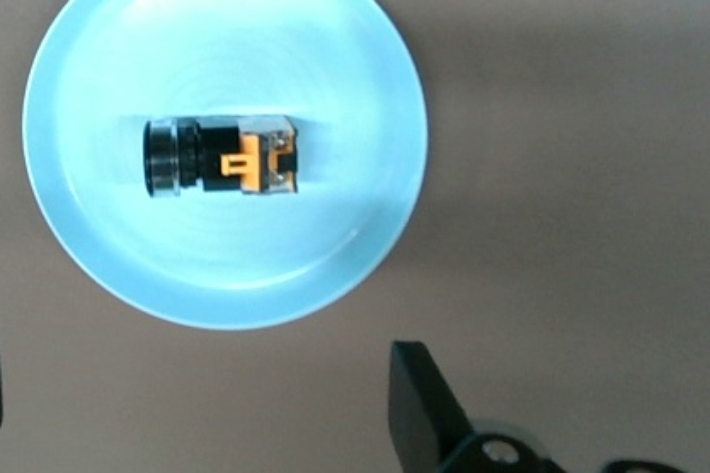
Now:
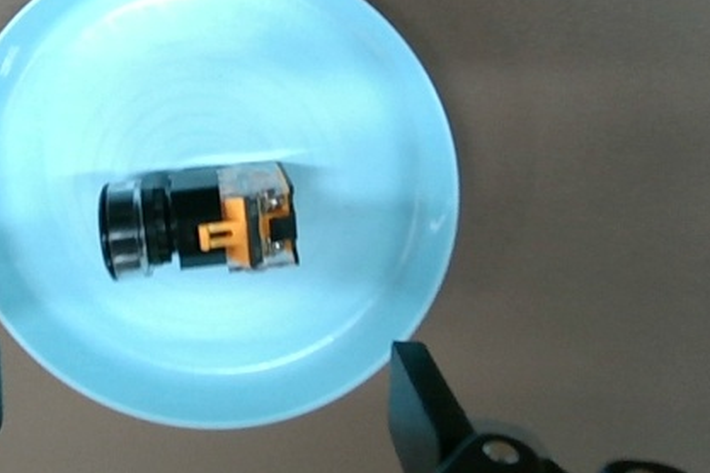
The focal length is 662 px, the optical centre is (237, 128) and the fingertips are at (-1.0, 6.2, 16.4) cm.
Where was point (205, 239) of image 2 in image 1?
[226, 166]
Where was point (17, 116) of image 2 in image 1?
[79, 64]
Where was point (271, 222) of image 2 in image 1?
[278, 157]
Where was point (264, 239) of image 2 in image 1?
[272, 170]
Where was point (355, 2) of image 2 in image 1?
out of view
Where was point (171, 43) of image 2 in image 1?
[207, 14]
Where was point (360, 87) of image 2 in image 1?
[354, 60]
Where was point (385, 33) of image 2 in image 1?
[376, 15]
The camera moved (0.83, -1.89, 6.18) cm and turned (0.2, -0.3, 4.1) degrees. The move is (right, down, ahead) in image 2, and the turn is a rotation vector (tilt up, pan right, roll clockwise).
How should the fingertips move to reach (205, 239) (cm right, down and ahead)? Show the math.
Match in image 1: (226, 166)
Lens distortion: small
Without the rotation = (226, 166) rotated by (-0.2, 0.3, -4.1) degrees = (232, 169)
Disparity in y = 169 - 239 = -70 px
Pixels from centre = 169 - 128 = 41 px
Depth = (focal length * move down - pixels from centre * move ahead) / disparity = (662 * (-1.89) - 41 * 6.18) / (-70) = (-1251.18 - 253.38) / (-70) = -1504.56 / (-70) = 21.5 cm
Right of the camera = (x - centre x) * depth / focal length = (205 - 237) * 21.5 / 662 = -1.0 cm
Down from the camera = (y - centre y) * depth / focal length = (239 - 128) * 21.5 / 662 = 3.6 cm
Offset = (right, down, depth) - fingertips = (-1.0, 3.6, 21.5) - (-1.0, 6.2, 16.4) = (0.0, -2.6, 5.1) cm
Would closing now pinch that exact spot? no
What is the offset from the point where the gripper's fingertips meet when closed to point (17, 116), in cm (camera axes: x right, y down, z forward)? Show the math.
Match in image 1: (79, 64)
Lens distortion: small
Without the rotation = (79, 64) rotated by (-0.2, 0.3, -4.1) degrees = (79, 78)
Disparity in x = 79 - 17 = 62 px
Pixels from centre = 79 - 237 = -158 px
Depth = (focal length * move right - pixels from centre * move ahead) / disparity = (662 * 0.83 - (-158) * 6.18) / 62 = (549.46 - (-976.44)) / 62 = 1525.9 / 62 = 24.6 cm
Right of the camera = (x - centre x) * depth / focal length = (17 - 237) * 24.6 / 662 = -8.2 cm
Down from the camera = (y - centre y) * depth / focal length = (116 - 128) * 24.6 / 662 = -0.4 cm
Offset = (right, down, depth) - fingertips = (-8.2, -0.4, 24.6) - (-1.0, 6.2, 16.4) = (-7.2, -6.6, 8.2) cm
Would closing now pinch that exact spot? no
